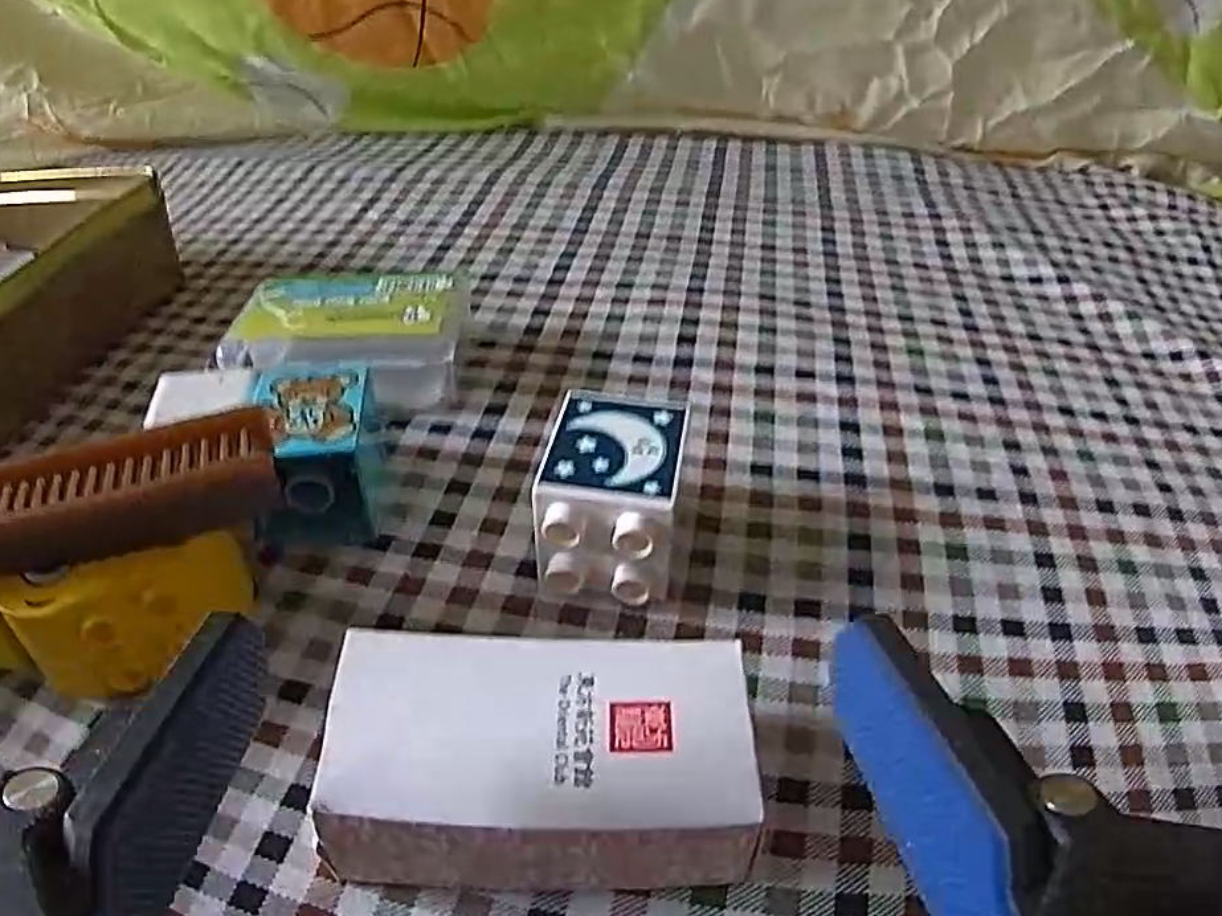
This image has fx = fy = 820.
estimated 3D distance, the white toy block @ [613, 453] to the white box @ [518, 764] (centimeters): 7.8
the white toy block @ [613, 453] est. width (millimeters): 31
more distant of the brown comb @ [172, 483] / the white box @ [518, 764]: brown comb
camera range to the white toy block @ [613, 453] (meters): 0.183
